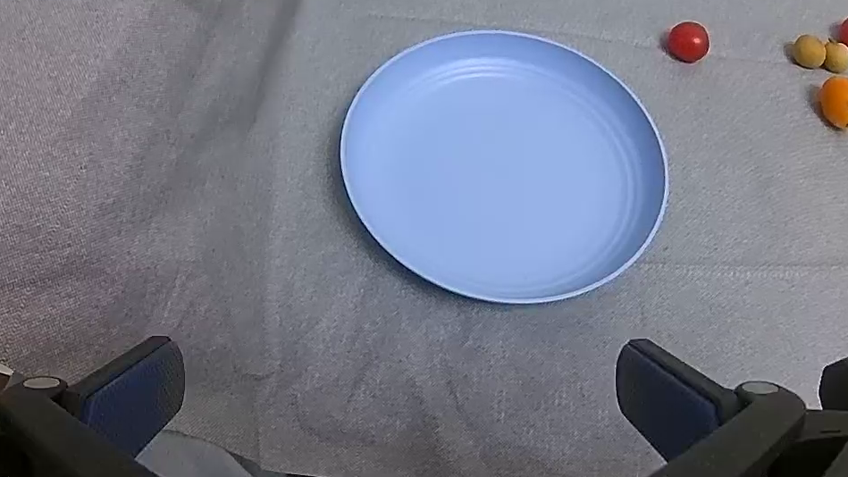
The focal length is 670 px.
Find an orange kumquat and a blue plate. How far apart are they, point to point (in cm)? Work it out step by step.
Orange kumquat: at (840, 101), depth ~ 41.3 cm
Blue plate: at (648, 141), depth ~ 38.9 cm
Offset in the image plane ~ 17.6 cm
Depth offset = 41.3 - 38.9 = 2.4 cm
Straight-line distance = sqrt(offset in the image plane**2 + depth offset**2) = sqrt(17.6**2 + 2.4**2) = 17.8 cm
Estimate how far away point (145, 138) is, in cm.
27.9
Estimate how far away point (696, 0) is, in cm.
49.3
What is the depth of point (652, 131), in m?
0.388
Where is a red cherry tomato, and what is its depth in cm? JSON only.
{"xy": [688, 40], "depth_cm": 44.8}
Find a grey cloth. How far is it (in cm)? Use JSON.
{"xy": [83, 168], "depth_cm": 24.8}
